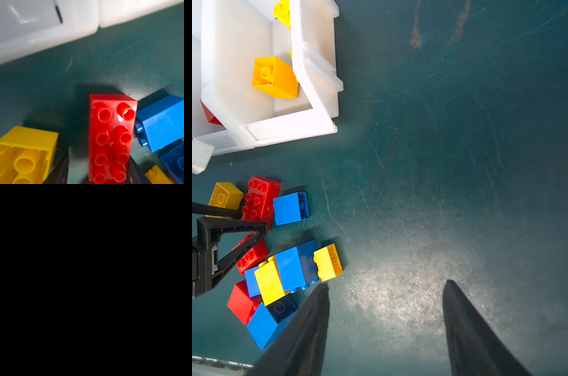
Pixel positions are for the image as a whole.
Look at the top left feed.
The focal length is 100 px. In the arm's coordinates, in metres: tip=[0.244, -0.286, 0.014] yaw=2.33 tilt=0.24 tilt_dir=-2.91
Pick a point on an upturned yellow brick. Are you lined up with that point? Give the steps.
Upturned yellow brick: pixel (24, 156)
Going straight down, the gripper lands at: (95, 157)
Error right in the image ≈ -0.046 m
Error up in the image ≈ 0.026 m
Image right, in the arm's axes = (cos(yaw), sin(yaw)) = (cos(2.33), sin(2.33)) = (-0.688, 0.725)
Image up, in the arm's axes = (-sin(yaw), cos(yaw)) = (-0.725, -0.688)
Move = error right × image right + error up × image up = -0.046 × (-0.688, 0.725) + 0.026 × (-0.725, -0.688) = (0.013, -0.051) m
Goal = tip + move = (0.244, -0.286) + (0.013, -0.051) = (0.257, -0.337) m
Length of the move = √(0.013² + (-0.051)²) = 0.053 m
Lined up (within 0.02 m)? 0.053 ≥ 0.02, so no
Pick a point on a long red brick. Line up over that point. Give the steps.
Long red brick: pixel (111, 136)
Going straight down, the gripper lands at: (95, 157)
Error right in the image ≈ 0.009 m
Error up in the image ≈ 0.030 m
Image right, in the arm's axes = (cos(yaw), sin(yaw)) = (cos(2.33), sin(2.33)) = (-0.688, 0.725)
Image up, in the arm's axes = (-sin(yaw), cos(yaw)) = (-0.725, -0.688)
Move = error right × image right + error up × image up = 0.009 × (-0.688, 0.725) + 0.030 × (-0.725, -0.688) = (-0.028, -0.014) m
Goal = tip + move = (0.244, -0.286) + (-0.028, -0.014) = (0.216, -0.300) m
Length of the move = √((-0.028)² + (-0.014)²) = 0.031 m
Lined up to begin with (within 0.02 m)? 0.031 ≥ 0.02, so no
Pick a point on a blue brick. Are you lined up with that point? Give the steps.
Blue brick: pixel (164, 124)
Going straight down, the gripper lands at: (95, 157)
Error right in the image ≈ 0.056 m
Error up in the image ≈ 0.033 m
Image right, in the arm's axes = (cos(yaw), sin(yaw)) = (cos(2.33), sin(2.33)) = (-0.688, 0.725)
Image up, in the arm's axes = (-sin(yaw), cos(yaw)) = (-0.725, -0.688)
Move = error right × image right + error up × image up = 0.056 × (-0.688, 0.725) + 0.033 × (-0.725, -0.688) = (-0.062, 0.018) m
Goal = tip + move = (0.244, -0.286) + (-0.062, 0.018) = (0.182, -0.268) m
Length of the move = √((-0.062)² + 0.018²) = 0.065 m
Lined up (within 0.02 m)? 0.065 ≥ 0.02, so no
